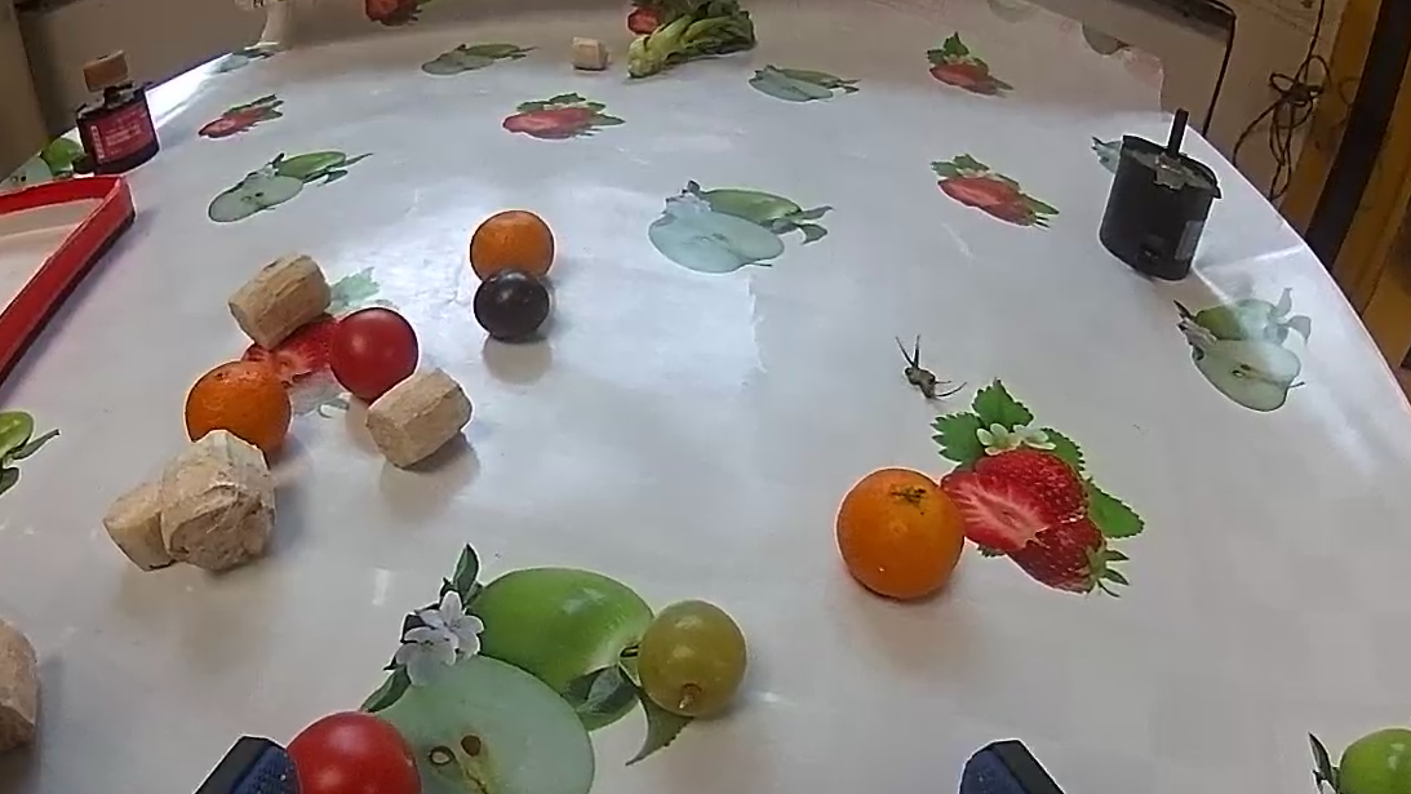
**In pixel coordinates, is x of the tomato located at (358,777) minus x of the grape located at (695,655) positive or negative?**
negative

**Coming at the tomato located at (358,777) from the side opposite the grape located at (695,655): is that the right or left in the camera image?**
left

